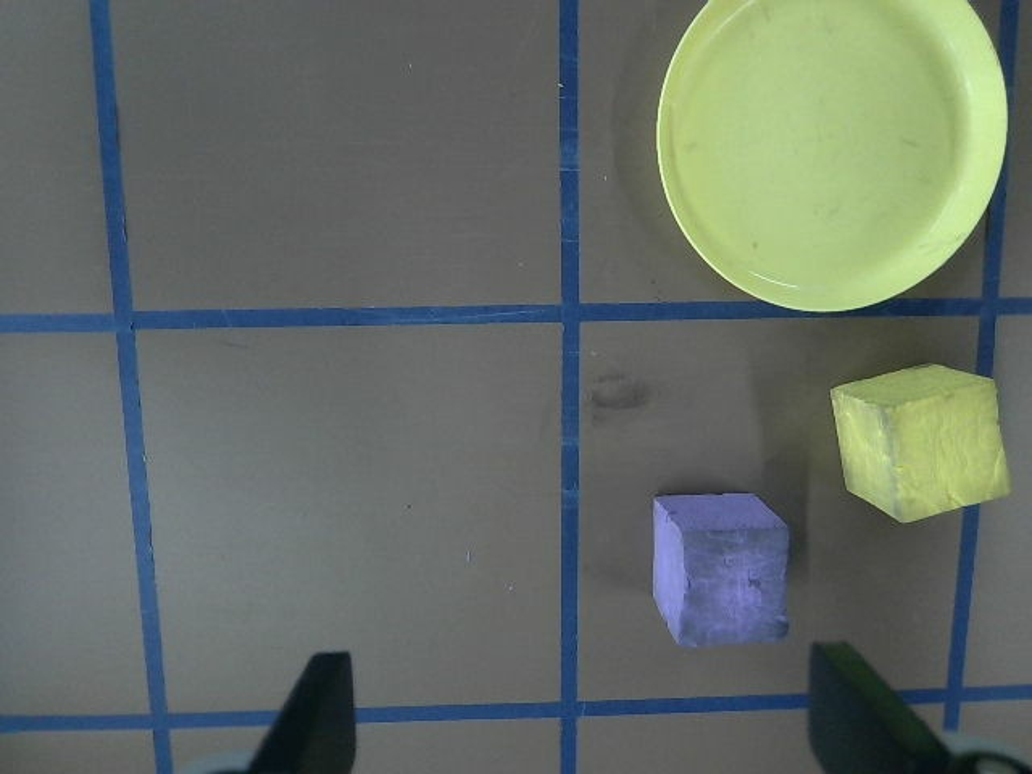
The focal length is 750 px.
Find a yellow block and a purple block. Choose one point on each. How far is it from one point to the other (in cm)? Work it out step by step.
Yellow block: pixel (921, 441), depth ≈ 36.9 cm
Purple block: pixel (723, 566), depth ≈ 37.7 cm
Difference in the image plane ≈ 11.6 cm
Depth difference = 37.7 - 36.9 = 0.8 cm
Straight-line distance = √(difference in the image plane² + depth difference²) = √(11.6² + 0.8²) = 11.6 cm
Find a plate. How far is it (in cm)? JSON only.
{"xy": [828, 147], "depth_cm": 40.1}
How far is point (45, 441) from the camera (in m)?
0.414
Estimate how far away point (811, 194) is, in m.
0.404
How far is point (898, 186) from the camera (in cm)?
40.5
